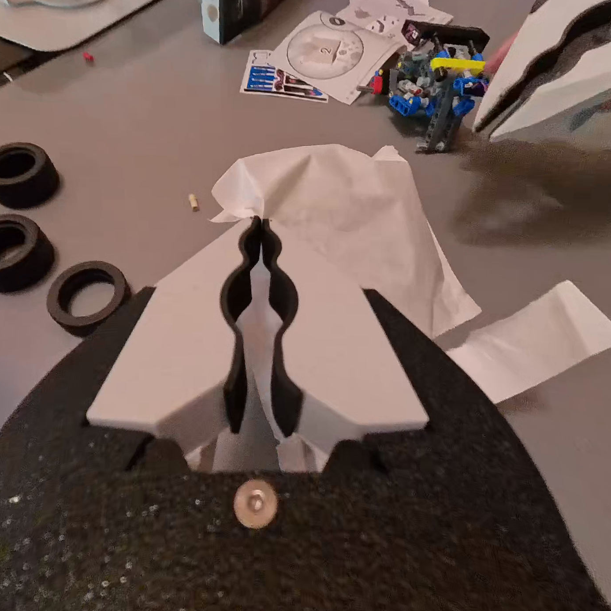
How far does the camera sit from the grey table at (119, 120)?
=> 26.6 centimeters
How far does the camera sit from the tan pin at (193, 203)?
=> 23.5 centimeters
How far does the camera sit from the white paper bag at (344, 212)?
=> 16.8 centimeters
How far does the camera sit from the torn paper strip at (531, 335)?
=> 17.5 centimeters
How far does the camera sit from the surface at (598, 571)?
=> 19.1 centimeters
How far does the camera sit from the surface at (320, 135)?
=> 29.8 centimeters
